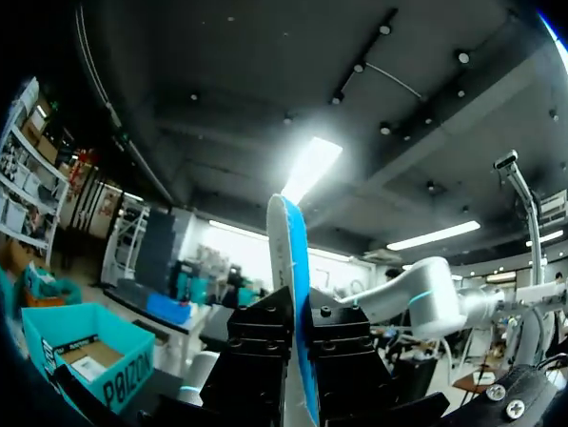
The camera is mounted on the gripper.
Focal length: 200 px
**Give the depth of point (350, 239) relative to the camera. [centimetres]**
440.3 cm

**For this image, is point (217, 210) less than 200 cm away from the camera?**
No

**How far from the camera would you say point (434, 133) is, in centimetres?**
132.9 cm

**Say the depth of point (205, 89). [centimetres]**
182.5 cm

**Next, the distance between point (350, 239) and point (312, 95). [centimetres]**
344.2 cm

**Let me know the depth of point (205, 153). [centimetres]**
292.0 cm

